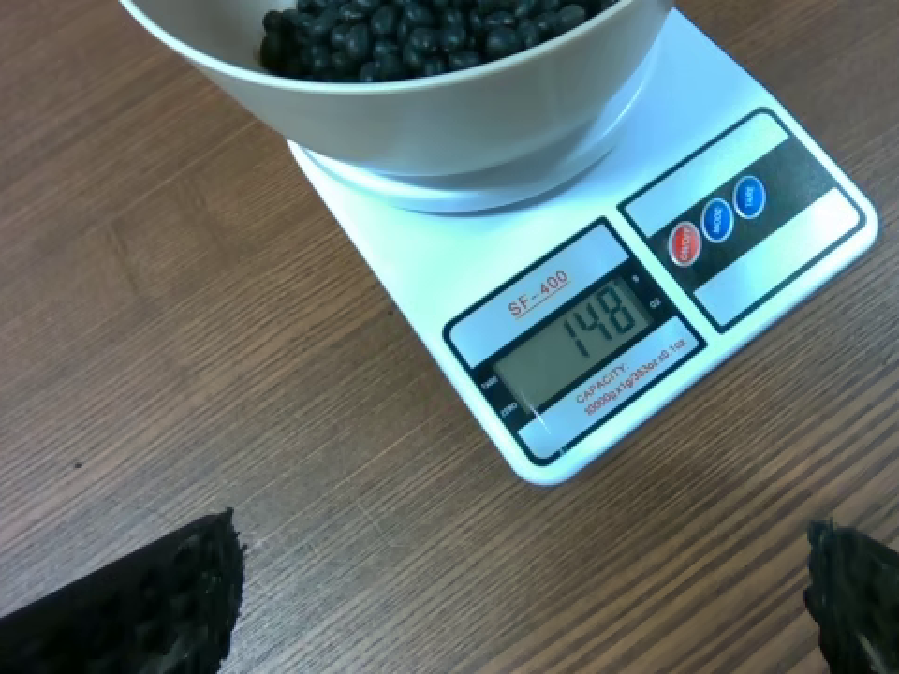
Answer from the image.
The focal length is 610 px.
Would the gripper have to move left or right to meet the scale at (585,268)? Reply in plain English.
Confirmed: right.
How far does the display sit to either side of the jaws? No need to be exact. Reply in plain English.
I'd say 2 cm to the right.
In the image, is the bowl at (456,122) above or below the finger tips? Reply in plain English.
The bowl at (456,122) appears above the finger tips in the image.
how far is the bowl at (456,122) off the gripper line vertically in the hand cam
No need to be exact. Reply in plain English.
Looks like 5 cm up.
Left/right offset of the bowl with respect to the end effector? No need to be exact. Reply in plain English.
It comes to 2 cm to the left.
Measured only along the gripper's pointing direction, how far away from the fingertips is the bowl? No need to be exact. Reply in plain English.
Close to 8 cm.
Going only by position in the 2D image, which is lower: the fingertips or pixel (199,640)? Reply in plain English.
Pixel (199,640) is lower in the 2D image.
